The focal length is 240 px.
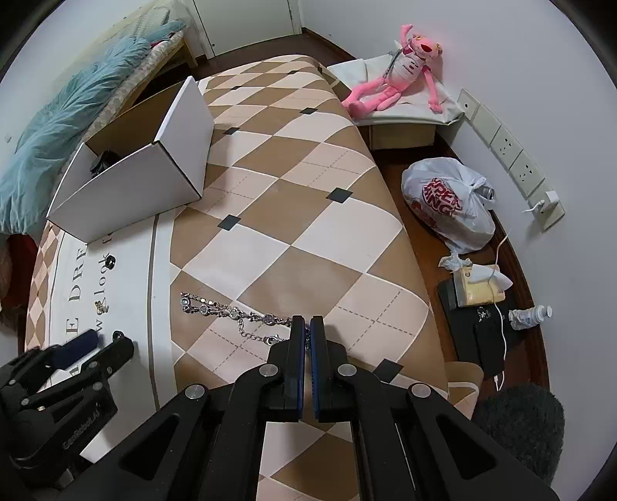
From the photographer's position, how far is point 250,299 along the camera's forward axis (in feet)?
0.475

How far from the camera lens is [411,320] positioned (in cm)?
12.7

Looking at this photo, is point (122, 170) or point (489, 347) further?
point (489, 347)

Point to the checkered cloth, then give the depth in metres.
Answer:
(309, 216), 0.161 metres

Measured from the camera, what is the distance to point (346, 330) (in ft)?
0.429

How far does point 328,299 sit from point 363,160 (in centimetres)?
11.4

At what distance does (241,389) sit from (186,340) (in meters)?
0.094

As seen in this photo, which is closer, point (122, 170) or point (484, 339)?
point (122, 170)

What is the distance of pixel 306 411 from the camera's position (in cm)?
11.6

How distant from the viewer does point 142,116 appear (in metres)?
0.181

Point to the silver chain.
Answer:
(231, 310)

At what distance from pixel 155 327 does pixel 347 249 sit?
0.484 ft

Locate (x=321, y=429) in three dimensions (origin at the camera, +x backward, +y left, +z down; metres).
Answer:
(-0.111, -0.008, 0.095)

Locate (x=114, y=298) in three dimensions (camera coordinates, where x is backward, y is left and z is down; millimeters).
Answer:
(-159, 171, 32)

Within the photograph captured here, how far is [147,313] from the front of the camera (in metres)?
0.150

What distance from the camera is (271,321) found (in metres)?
0.138

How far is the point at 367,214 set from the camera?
15.5 centimetres

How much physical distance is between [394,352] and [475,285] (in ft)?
1.573

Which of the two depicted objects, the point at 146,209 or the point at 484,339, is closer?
the point at 146,209
